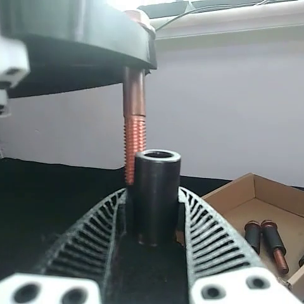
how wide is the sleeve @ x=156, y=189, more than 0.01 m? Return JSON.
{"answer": true}

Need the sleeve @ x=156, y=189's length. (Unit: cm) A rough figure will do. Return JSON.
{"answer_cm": 4}

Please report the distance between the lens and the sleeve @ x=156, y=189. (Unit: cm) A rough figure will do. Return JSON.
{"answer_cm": 12}

